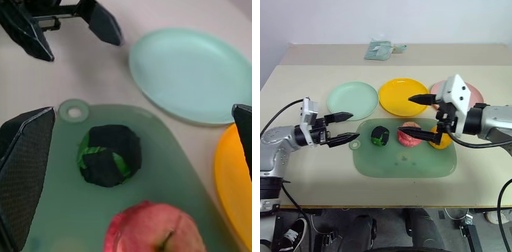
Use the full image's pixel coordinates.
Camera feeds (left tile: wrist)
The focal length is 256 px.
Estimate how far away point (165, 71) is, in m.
0.389
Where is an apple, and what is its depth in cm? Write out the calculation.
Pixel: (154, 233)
Edges: (108, 226), (196, 226)
Size in the image = 196 - 108 = 88 px
Actual size ~ 6.6 cm
Depth = focal length * actual size / size in the image = 256 * 6.6 / 88 = 19.2 cm
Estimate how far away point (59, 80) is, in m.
0.344
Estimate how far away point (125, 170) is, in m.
0.234
